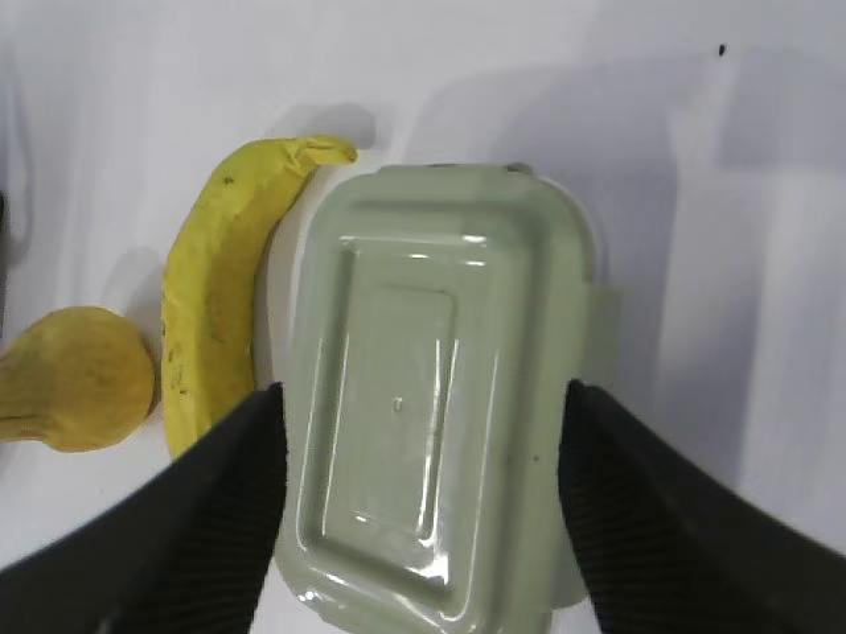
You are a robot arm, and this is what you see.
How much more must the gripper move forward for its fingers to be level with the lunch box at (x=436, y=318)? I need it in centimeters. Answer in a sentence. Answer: The lunch box at (x=436, y=318) is 6 centimetres ahead.
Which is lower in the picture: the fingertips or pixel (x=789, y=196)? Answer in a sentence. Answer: In the picture, the fingertips appear lower than pixel (x=789, y=196).
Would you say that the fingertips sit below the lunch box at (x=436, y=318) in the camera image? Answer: Yes.
